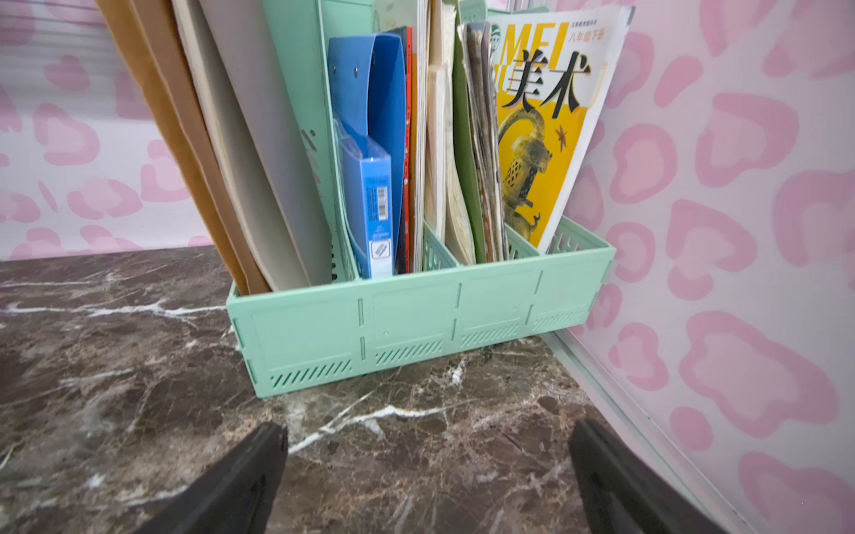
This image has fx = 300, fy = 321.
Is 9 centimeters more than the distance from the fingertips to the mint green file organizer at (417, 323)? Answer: no
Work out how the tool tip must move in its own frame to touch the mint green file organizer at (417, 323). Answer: left by 0.7 centimeters / down by 6.1 centimeters / forward by 13.9 centimeters
